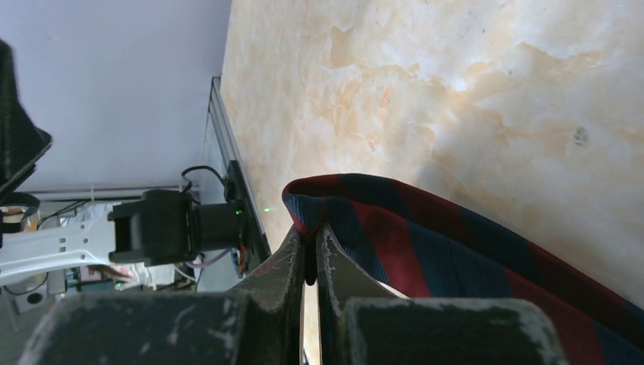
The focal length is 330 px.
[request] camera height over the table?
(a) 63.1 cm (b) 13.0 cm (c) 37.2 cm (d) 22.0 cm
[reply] b
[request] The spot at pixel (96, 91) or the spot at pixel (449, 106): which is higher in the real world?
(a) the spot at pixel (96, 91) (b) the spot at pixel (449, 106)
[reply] a
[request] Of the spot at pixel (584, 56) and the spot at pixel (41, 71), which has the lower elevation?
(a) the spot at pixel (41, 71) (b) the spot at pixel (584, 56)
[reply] b
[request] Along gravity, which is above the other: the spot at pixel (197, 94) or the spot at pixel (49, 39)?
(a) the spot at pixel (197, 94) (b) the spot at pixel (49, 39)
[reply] b
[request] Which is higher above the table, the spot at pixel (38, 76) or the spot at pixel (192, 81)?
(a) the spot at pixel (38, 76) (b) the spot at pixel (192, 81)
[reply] a
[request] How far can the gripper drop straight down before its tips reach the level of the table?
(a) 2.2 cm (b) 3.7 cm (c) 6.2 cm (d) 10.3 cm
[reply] c
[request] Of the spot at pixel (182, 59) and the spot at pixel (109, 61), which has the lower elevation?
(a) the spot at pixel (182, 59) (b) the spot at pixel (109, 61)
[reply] a
